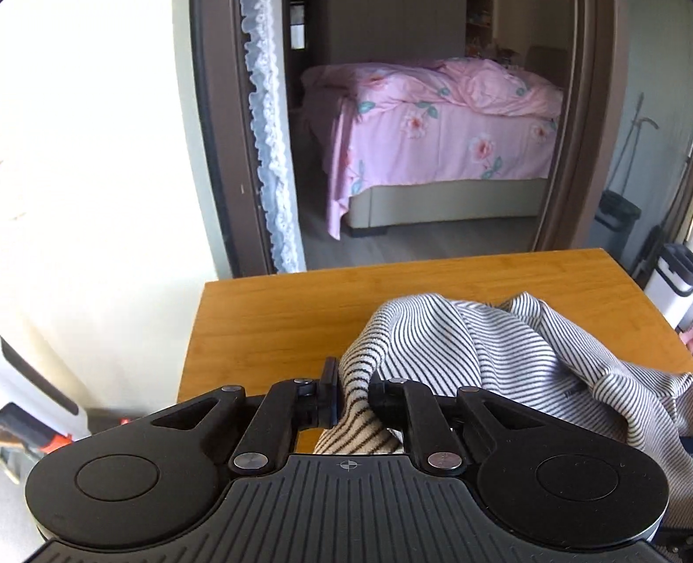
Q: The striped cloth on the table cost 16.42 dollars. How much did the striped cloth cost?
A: 16.42 dollars
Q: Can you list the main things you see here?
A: Black gripper, striped cloth, wooden table, bed with floral bedding, lace curtain, doorway, bins
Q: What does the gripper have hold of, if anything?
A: A striped piece of fabric
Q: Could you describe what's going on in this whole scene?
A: A black two-jawed gripper is pinching a striped cloth that lies rumpled on a wooden table. Behind the table, a brown-framed doorway with a lacy white curtain opens onto a bedroom with a bed in pink floral bedding. A pale wall is on the left, and bins and long-handled items stand on the right.
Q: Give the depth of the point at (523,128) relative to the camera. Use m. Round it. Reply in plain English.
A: The distance between the lens and the point at (523,128) is 1.10 metres.
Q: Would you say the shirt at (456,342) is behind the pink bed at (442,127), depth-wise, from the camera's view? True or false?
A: false
